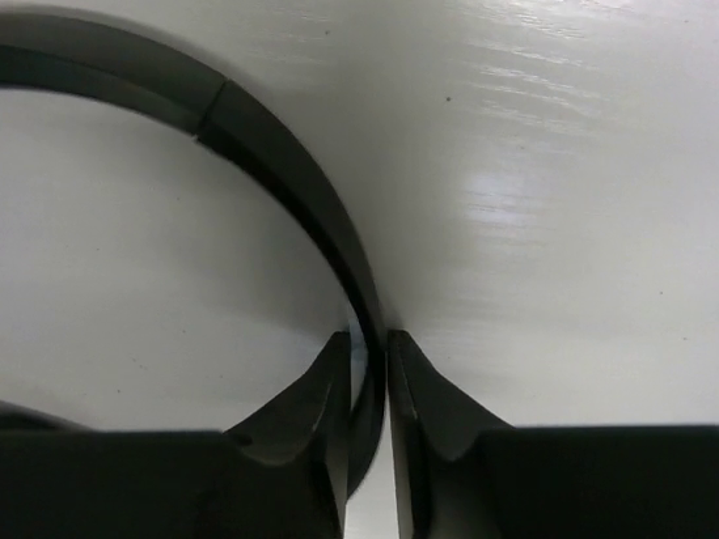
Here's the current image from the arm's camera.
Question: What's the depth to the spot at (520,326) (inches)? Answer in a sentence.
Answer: The camera is separated from the spot at (520,326) by 5.6 inches.

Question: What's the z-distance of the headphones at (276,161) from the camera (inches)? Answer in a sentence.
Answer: The headphones at (276,161) sit 4.2 inches from the camera.

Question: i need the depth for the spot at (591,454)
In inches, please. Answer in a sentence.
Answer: Relative to the camera, the spot at (591,454) sits at a depth of 1.3 inches.

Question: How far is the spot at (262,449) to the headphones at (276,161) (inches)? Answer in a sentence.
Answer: From the spot at (262,449) to the headphones at (276,161) it is 2.3 inches.

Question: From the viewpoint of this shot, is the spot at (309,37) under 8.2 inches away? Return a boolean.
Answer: True

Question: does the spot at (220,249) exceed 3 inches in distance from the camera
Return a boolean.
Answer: True

